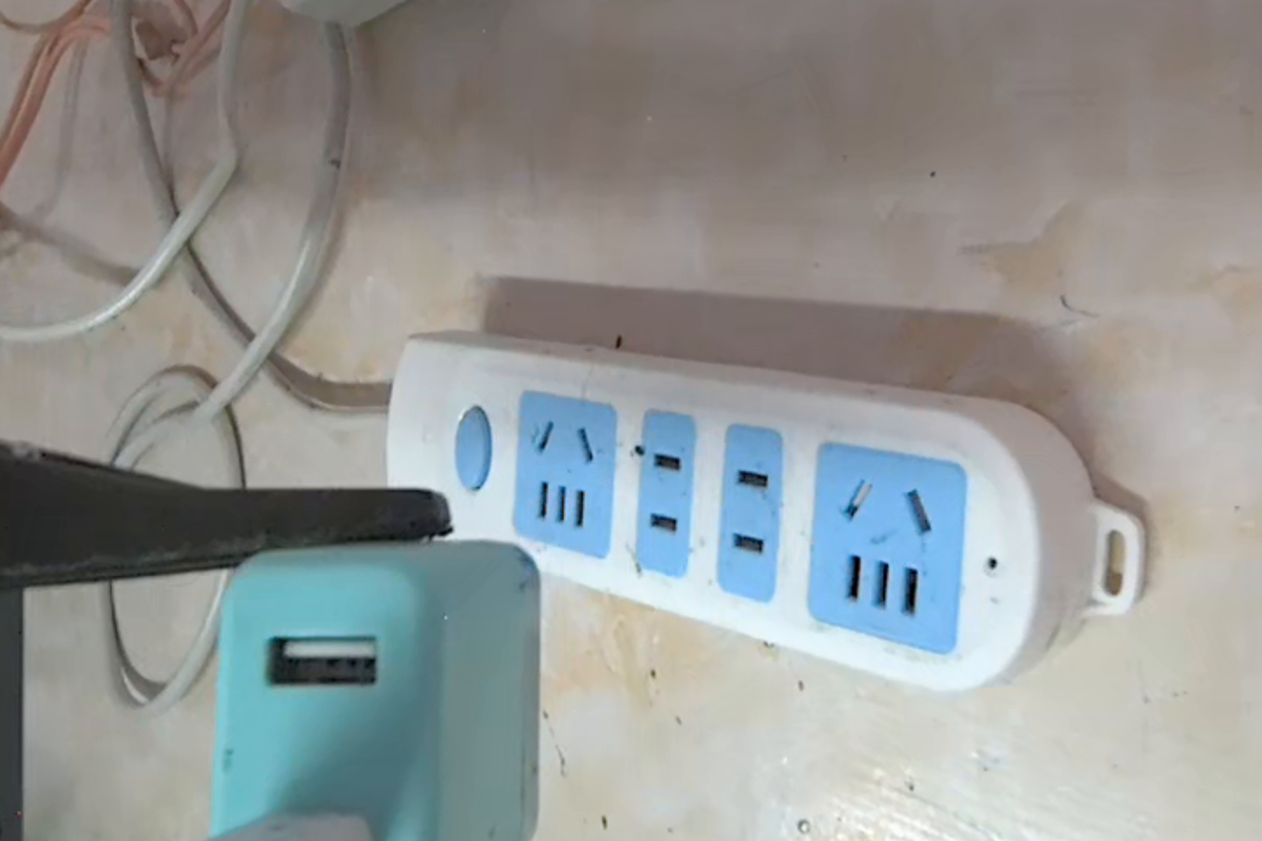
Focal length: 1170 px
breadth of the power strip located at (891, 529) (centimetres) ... 5
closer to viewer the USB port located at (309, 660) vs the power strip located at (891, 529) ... USB port
